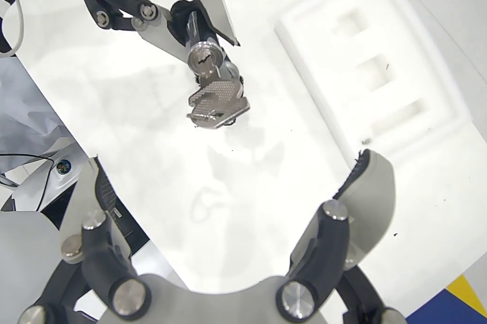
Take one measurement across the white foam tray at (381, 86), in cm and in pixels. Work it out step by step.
Physical size ~ 21.9 cm
Opposite edges: (315, 101), (431, 38)
Size in pixels = sqrt((431 - 315)**2 + (101 - 38)**2) = 132 px
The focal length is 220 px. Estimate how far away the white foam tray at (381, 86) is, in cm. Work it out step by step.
Distance from the camera = focal length * physical size / size in pixels = 220 * 21.9 / 132 = 36.5 cm
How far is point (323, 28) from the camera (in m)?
0.36
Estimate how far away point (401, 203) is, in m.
0.39
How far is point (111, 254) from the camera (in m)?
0.07
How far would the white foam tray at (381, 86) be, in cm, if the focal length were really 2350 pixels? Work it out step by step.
Distance from the camera = focal length * physical size / size in pixels = 2350 * 21.9 / 132 = 389.9 cm
